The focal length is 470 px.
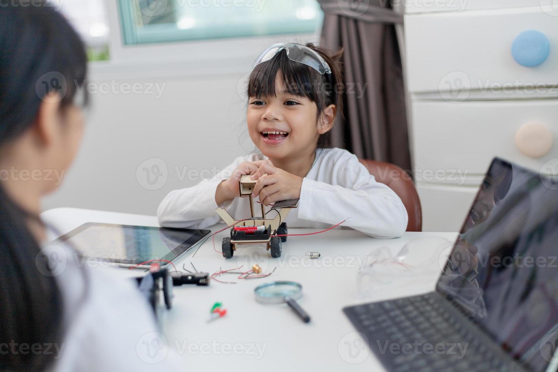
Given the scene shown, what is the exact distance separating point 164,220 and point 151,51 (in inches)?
52.3

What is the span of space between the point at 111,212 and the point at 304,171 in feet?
1.77

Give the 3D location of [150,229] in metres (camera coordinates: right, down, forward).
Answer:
(-0.31, 0.11, 1.13)

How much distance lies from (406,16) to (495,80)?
330 mm

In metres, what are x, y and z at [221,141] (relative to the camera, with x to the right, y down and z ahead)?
(-0.27, -0.21, 2.19)

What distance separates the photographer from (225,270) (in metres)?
0.89

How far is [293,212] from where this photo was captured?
4.16 feet

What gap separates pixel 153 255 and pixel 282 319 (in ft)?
1.26

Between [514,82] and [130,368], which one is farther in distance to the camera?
[514,82]

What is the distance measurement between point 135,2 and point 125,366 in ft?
7.10

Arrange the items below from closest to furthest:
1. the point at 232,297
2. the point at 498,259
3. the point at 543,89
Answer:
the point at 498,259 → the point at 232,297 → the point at 543,89

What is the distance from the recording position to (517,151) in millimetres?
1410

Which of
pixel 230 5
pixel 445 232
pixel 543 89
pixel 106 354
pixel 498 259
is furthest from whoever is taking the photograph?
pixel 230 5

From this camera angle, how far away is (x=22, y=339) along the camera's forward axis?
1.43 ft

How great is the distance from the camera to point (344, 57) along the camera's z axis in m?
1.83

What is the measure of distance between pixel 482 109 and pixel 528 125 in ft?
0.45

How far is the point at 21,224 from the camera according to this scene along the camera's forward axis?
0.39 m

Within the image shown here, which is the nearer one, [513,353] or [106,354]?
[106,354]

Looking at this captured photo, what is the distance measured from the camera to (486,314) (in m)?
0.61

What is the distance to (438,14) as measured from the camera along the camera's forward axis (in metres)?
1.41

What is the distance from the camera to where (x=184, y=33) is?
2232 millimetres

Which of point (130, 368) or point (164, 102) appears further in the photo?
point (164, 102)

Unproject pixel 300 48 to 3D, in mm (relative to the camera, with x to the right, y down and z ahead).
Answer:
(57, -363, 1236)
